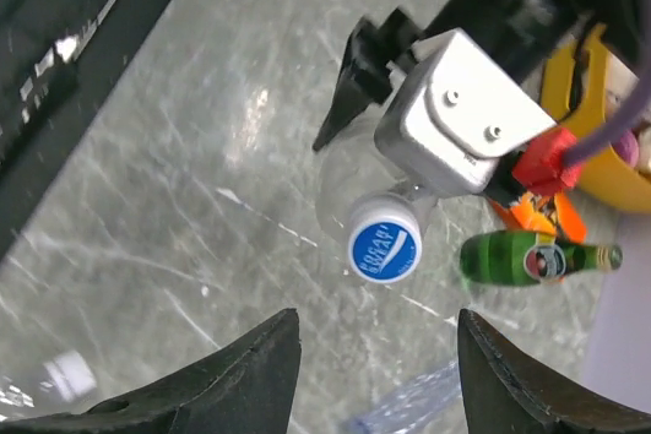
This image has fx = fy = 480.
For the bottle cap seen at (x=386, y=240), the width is 3 cm.
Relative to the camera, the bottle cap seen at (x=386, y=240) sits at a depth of 19 cm.
